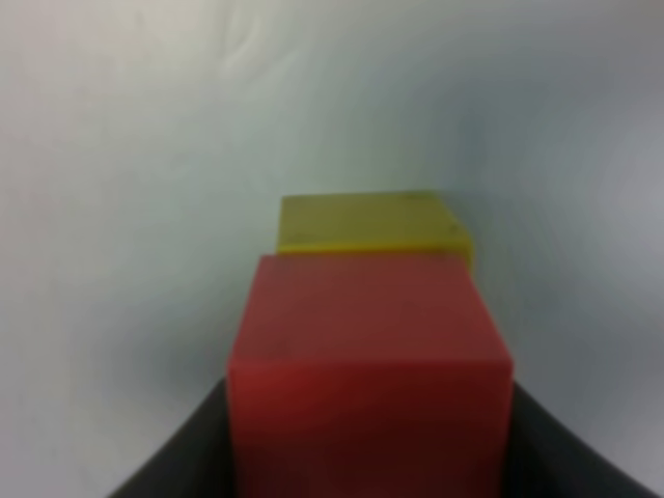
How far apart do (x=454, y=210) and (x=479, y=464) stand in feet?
0.260

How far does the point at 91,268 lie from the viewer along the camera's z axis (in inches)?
6.47

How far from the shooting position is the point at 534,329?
0.586 feet

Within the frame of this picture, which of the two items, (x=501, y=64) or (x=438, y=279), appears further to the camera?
(x=501, y=64)

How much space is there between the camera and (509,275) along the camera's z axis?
0.173 m

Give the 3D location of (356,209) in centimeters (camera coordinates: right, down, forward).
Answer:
(0.7, -1.1, 15.4)

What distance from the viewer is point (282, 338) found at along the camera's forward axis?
0.103m

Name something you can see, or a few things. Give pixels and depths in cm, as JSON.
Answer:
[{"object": "yellow cube", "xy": [363, 222], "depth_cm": 14.4}, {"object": "red cube", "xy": [367, 363], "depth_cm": 9.7}]

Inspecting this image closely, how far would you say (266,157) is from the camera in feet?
0.523

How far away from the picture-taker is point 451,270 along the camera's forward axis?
0.124 meters

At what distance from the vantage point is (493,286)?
0.174 m

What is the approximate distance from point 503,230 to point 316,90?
62 mm

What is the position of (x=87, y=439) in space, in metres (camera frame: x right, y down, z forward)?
(-0.068, 0.053, 0.179)

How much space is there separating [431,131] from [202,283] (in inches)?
2.84

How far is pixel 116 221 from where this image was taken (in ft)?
0.528

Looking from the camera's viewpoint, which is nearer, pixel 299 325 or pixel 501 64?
pixel 299 325

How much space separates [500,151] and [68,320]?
12.2cm
